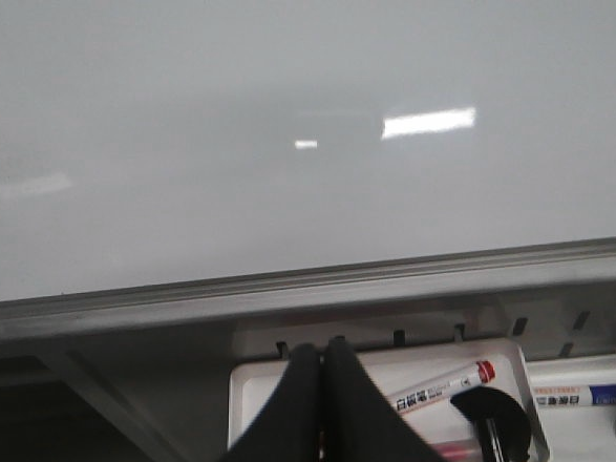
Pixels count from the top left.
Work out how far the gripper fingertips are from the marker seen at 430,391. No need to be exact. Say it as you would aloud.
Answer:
twenty-five centimetres
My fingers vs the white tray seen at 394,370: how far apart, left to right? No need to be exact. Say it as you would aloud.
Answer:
five centimetres to the right
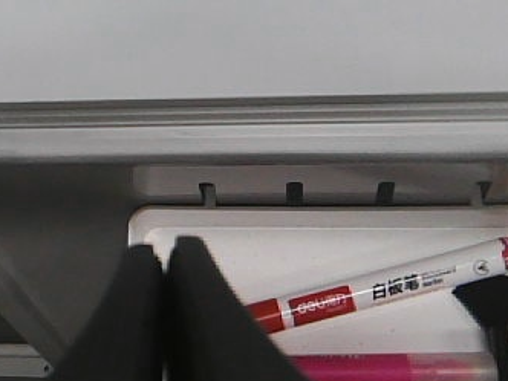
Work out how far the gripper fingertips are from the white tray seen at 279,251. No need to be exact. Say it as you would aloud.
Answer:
twenty-five centimetres
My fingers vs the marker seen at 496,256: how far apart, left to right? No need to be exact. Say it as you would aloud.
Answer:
fifteen centimetres to the right
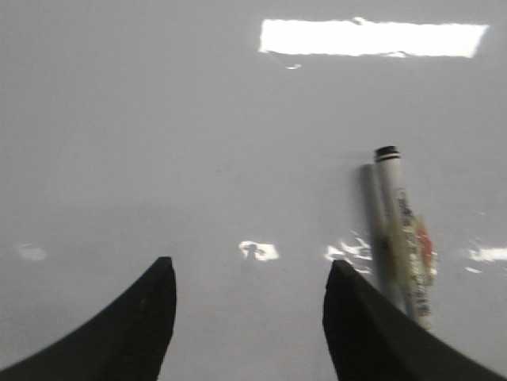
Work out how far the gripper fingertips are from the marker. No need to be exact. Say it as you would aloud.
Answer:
fifteen centimetres
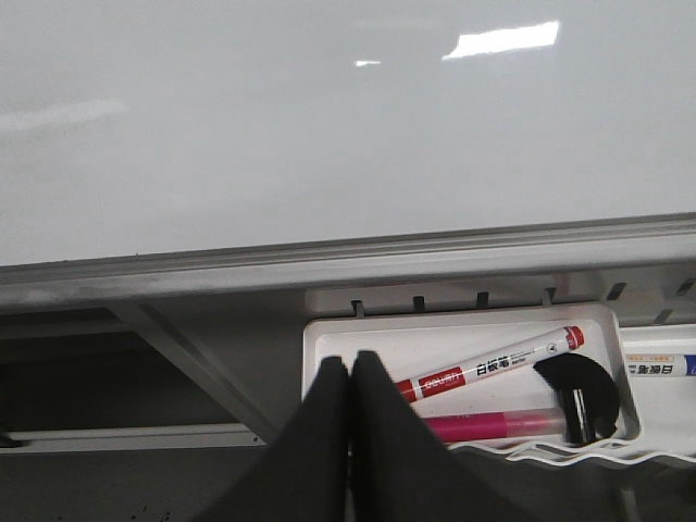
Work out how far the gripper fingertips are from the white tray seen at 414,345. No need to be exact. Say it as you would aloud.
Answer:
twenty-four centimetres
